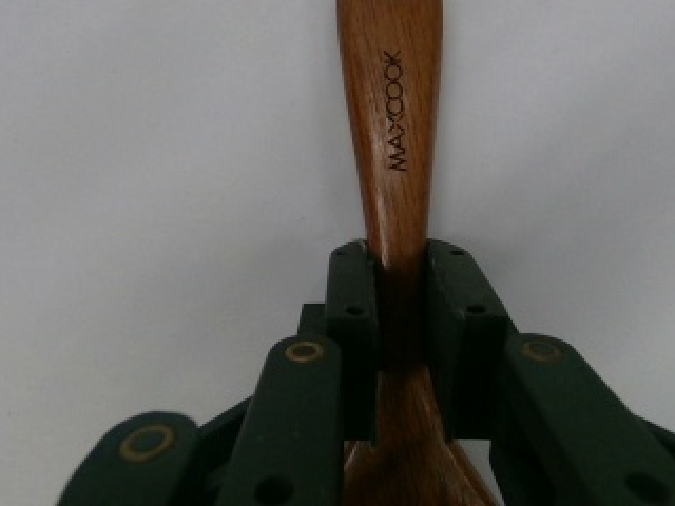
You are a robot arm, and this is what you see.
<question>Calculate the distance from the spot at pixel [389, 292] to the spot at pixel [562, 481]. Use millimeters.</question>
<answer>About 46 millimeters</answer>
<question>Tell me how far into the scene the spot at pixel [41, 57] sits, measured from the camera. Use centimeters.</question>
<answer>About 11 centimeters</answer>
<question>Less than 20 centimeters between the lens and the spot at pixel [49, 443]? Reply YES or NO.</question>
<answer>YES</answer>
